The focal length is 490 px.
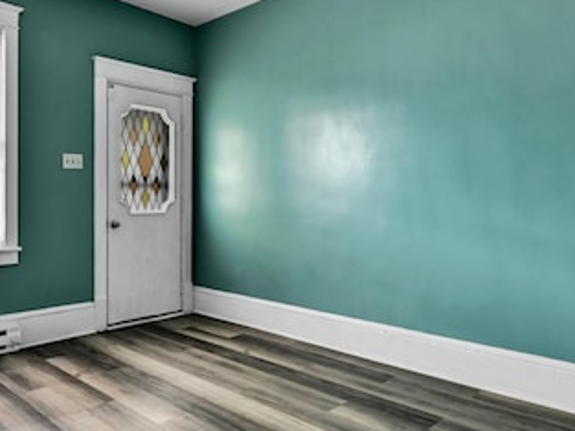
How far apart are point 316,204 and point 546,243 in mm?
1519

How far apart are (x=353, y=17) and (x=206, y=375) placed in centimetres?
270

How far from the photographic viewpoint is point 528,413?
9.38ft

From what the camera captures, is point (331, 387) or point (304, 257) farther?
point (304, 257)

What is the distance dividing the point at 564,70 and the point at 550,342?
146cm

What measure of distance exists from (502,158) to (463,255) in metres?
0.62

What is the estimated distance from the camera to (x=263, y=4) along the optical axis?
421cm

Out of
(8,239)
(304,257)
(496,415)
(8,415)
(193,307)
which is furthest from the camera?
(193,307)

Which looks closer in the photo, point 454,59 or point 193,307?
point 454,59

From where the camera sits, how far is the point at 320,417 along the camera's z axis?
2636 millimetres

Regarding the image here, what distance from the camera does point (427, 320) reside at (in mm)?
3417

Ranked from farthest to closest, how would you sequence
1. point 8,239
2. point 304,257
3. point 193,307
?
point 193,307 → point 304,257 → point 8,239

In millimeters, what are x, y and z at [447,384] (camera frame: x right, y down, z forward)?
(922, 1017, 3236)

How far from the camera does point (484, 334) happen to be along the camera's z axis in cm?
320

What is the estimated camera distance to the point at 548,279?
3005 millimetres

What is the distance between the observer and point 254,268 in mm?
4327

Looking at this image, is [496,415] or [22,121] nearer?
[496,415]

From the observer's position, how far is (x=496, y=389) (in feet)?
10.3

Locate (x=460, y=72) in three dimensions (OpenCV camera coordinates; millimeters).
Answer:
(1018, -885, 3246)

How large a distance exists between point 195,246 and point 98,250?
108 centimetres

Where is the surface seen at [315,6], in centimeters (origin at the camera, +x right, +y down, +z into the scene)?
(18, -163, 388)

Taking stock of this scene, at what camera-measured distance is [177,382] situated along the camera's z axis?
2964 millimetres

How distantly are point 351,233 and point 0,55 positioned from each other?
2852mm
